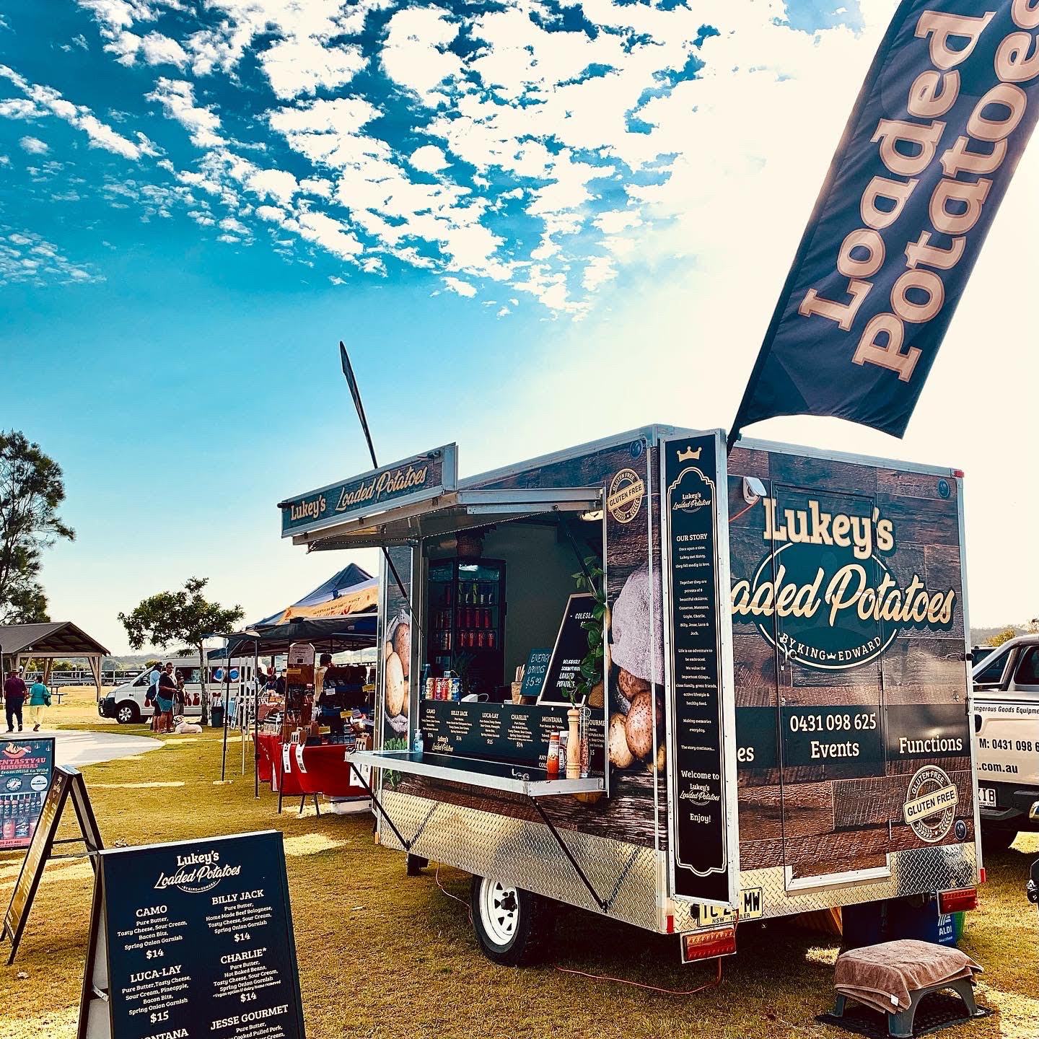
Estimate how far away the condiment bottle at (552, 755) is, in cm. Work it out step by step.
Edges: (553, 731), (552, 779)
Real size ≈ 25.1 cm
Apparent size = √((553 - 552)² + (779 - 731)²) = 48 px
Focal length ≈ 970 px
Depth = focal length × real size / apparent size = 970 × 25.1 / 48 = 507.2 cm
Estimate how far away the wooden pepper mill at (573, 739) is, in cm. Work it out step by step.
Edges: (573, 708), (573, 779)
Real size ≈ 36.4 cm
Apparent size = 779 - 708 = 71 px
Depth = focal length × real size / apparent size = 970 × 36.4 / 71 = 497.3 cm
